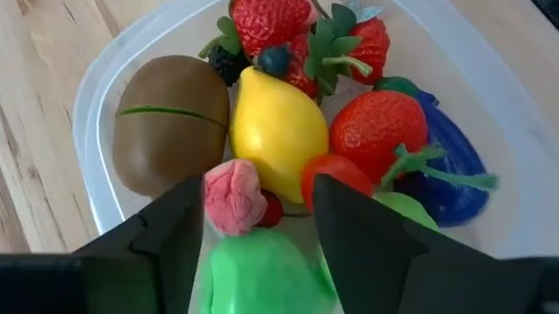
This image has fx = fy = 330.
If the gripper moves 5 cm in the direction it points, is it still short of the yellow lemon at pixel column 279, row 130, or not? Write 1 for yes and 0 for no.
0
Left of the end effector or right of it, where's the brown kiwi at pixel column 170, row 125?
Left.
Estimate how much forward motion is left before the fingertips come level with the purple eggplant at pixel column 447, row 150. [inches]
Approx. 1.1 in.
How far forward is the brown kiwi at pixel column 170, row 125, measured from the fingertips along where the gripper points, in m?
Approx. 0.026 m.
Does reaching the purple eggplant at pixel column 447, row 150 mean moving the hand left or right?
Right.
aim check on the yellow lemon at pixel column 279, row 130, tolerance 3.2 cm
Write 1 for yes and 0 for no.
1
